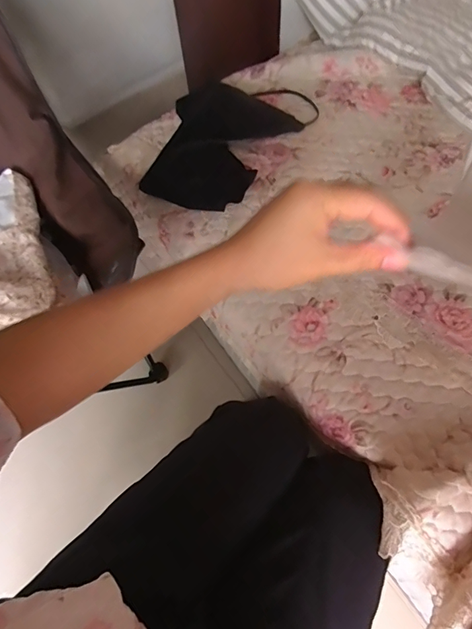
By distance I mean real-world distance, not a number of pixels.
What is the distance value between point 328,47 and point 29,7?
566 millimetres

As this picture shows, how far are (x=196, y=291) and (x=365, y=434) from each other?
28.3 centimetres

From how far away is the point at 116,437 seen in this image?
82.7 cm

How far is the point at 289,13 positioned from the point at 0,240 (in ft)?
2.078

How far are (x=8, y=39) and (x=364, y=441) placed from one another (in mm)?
717

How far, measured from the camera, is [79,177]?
59.6cm

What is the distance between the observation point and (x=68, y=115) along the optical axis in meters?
0.992

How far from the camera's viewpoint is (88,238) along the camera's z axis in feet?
1.977

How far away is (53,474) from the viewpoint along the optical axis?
72.0cm

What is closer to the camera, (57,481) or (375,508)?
(375,508)

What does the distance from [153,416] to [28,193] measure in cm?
49.5

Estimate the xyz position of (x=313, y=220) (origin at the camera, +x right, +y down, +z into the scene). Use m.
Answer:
(0.049, -0.060, 0.262)

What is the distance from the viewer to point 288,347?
0.504 m

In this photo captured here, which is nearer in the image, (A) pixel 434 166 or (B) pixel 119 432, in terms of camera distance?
(A) pixel 434 166

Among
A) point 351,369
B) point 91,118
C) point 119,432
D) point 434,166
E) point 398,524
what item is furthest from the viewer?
point 91,118

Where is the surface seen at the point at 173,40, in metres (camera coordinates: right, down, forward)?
(-0.151, -0.661, 0.988)

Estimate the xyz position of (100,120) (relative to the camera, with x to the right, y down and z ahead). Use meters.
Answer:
(-0.346, -0.496, 1.048)

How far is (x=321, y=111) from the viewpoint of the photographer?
2.152ft

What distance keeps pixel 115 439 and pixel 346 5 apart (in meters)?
0.908

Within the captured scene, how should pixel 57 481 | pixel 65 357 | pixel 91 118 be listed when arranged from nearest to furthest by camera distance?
pixel 65 357
pixel 57 481
pixel 91 118

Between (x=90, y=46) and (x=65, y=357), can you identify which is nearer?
(x=65, y=357)

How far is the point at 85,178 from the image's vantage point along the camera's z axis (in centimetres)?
59.2

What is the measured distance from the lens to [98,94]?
994 mm
